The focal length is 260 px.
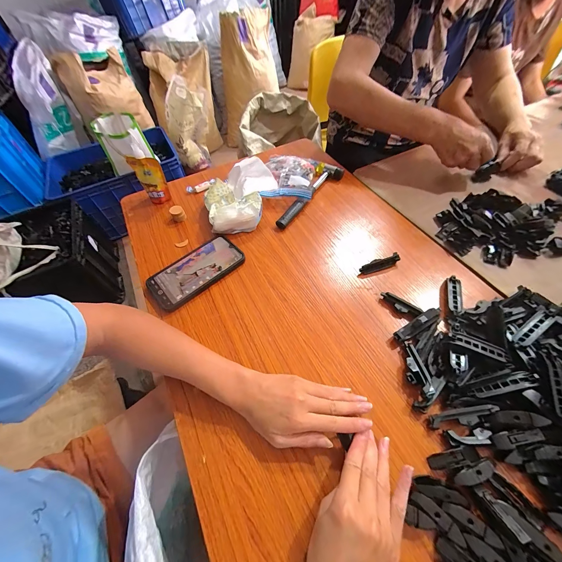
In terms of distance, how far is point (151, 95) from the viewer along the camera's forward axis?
74.11 inches

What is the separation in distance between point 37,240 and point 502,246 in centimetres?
154.3

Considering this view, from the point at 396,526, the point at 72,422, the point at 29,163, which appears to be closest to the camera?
the point at 396,526

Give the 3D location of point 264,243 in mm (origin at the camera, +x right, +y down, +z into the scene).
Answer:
(-32, -73, 490)

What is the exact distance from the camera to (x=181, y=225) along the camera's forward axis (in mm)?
536

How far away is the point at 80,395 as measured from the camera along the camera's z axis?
62.4 centimetres

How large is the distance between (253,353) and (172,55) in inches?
90.64

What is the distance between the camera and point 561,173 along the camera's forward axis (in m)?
0.532

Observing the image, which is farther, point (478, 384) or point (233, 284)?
point (233, 284)

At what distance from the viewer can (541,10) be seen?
2.676 ft

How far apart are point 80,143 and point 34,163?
1.359 ft

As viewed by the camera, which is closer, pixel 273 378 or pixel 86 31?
pixel 273 378

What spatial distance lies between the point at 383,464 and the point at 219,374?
203 millimetres

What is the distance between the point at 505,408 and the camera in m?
0.287

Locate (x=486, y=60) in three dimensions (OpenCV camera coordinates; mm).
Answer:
(533, -572, 663)

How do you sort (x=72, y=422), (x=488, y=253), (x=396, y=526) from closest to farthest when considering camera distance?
(x=396, y=526)
(x=488, y=253)
(x=72, y=422)

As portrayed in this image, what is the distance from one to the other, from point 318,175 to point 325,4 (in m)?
2.374

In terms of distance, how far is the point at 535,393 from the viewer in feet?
0.946

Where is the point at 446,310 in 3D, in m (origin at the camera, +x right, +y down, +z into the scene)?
(0.250, 0.045, 0.384)

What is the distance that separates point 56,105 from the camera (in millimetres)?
1337

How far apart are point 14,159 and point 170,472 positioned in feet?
4.794

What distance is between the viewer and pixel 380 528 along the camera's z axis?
219 millimetres

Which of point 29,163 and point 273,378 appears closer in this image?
point 273,378
